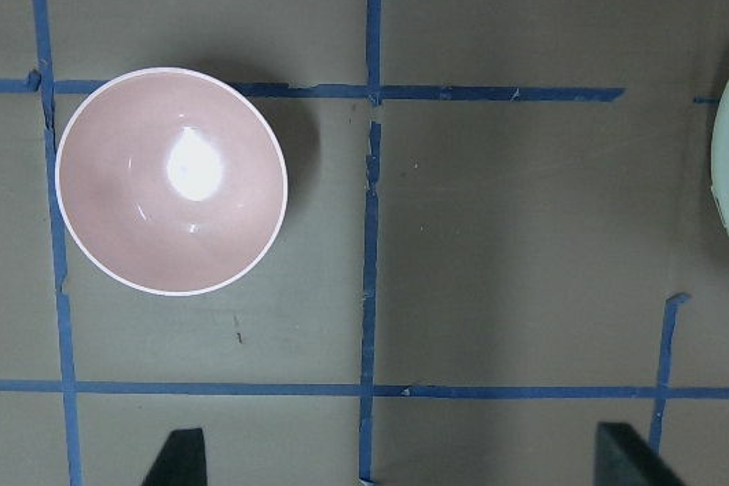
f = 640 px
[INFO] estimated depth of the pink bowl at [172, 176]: 47.5 centimetres
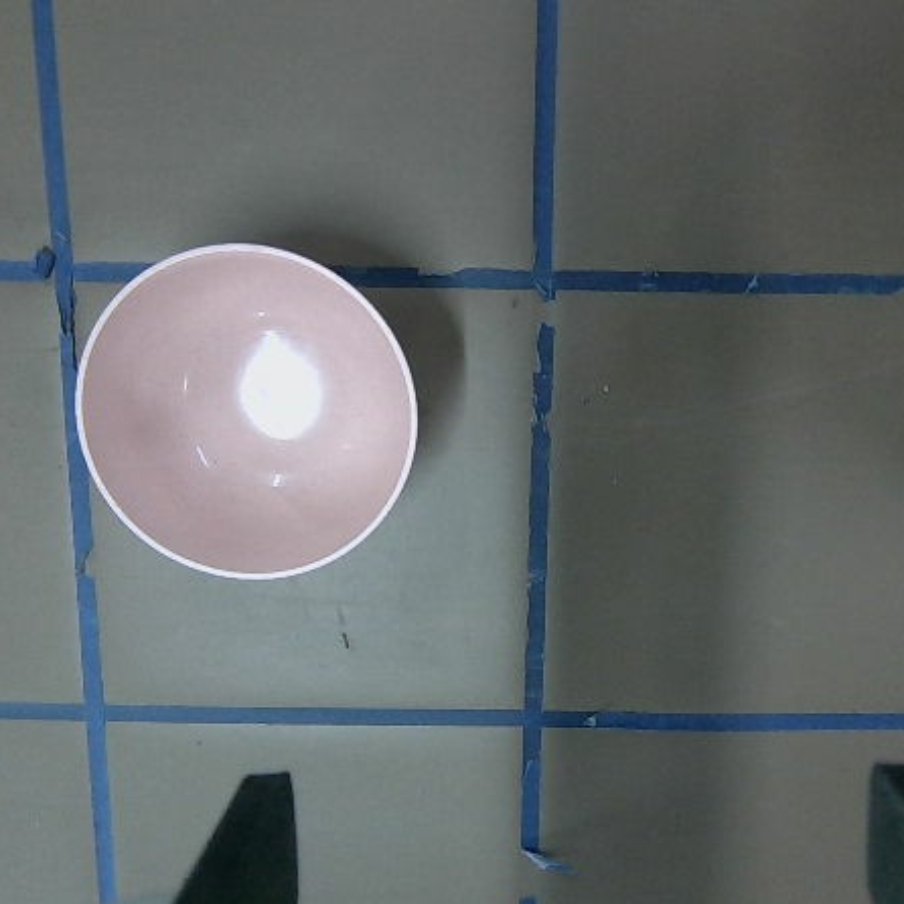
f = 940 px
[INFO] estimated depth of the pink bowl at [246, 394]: 47.5 centimetres
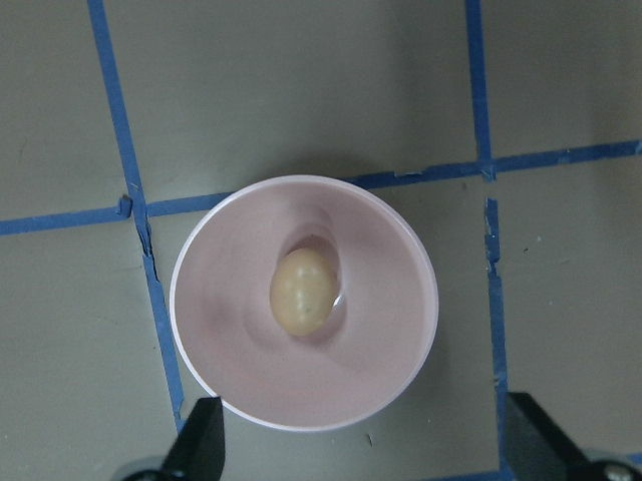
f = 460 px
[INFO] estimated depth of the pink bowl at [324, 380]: 30.3 centimetres
